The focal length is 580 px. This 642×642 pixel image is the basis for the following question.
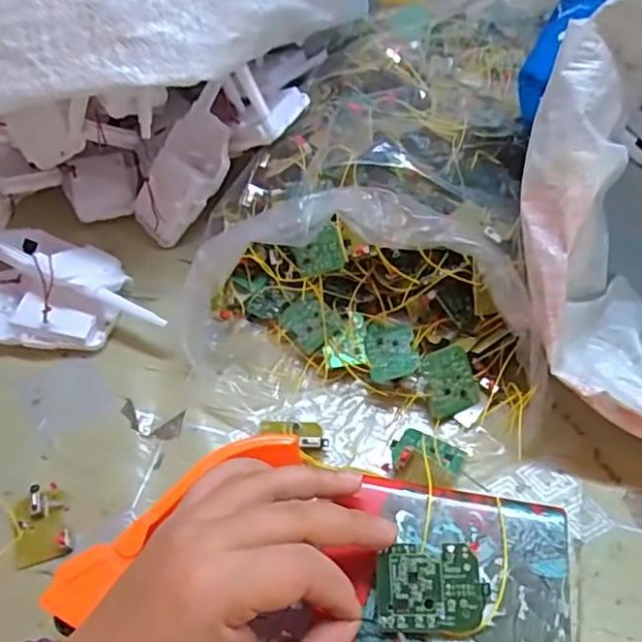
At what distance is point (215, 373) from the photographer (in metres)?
0.408

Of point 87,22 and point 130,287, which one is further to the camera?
point 130,287

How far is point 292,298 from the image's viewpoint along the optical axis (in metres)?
0.432

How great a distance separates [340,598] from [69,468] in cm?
23.6

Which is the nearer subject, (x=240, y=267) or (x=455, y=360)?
(x=455, y=360)

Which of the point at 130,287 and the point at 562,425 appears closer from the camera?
the point at 562,425

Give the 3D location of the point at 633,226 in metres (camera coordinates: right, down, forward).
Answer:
(0.255, -0.077, 0.471)

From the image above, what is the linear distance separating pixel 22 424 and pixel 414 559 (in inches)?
11.52

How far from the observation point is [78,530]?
362 millimetres

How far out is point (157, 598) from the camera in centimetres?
20.5

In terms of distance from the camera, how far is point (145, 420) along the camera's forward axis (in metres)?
0.398

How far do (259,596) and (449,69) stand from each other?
398 mm

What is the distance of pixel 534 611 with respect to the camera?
240 millimetres

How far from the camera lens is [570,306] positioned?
0.356 metres

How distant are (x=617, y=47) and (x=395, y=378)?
0.736 ft

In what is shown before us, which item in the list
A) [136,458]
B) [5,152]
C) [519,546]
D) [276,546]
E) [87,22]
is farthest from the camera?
[5,152]

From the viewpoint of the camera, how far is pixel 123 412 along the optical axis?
0.402 metres

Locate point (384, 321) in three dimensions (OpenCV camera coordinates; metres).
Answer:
(0.047, 0.001, 0.422)

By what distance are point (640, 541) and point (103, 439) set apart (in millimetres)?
344

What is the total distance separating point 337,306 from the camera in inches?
16.48

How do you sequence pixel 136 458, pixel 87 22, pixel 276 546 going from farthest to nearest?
pixel 136 458
pixel 87 22
pixel 276 546

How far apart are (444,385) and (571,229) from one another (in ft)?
0.419

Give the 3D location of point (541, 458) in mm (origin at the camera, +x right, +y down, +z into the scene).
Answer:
(143, 89, 374)
